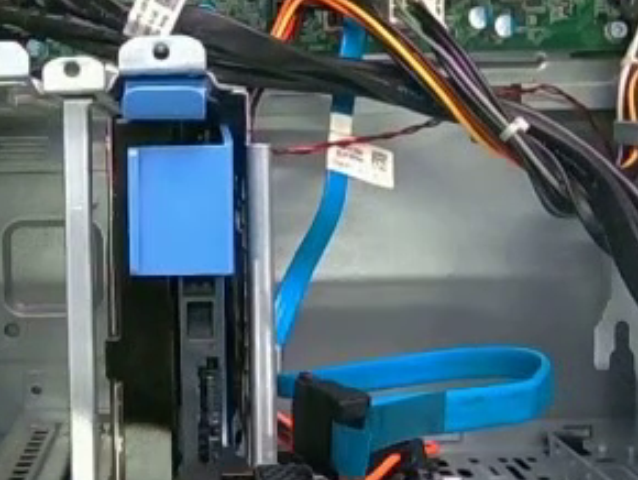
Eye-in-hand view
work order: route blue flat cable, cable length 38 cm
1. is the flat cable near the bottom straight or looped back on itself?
looped back on itself
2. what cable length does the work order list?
the work order lists a cable length of 38 cm.
3. Depth estimate for point (58, 3), please.
25 cm
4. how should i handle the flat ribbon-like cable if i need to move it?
gently, without creasing or yanking it
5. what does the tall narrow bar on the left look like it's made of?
bare metal
6. Find the difference in distance from the camera, the spot at (25, 293) versus the spot at (183, 208).
15 cm
7. Between the spot at (183, 208) and the spot at (326, 432), how far is it?
6 cm
8. Depth ordering question: point (592, 122) in front of the spot at (326, 432) relative to the camera? (Y/N)
N
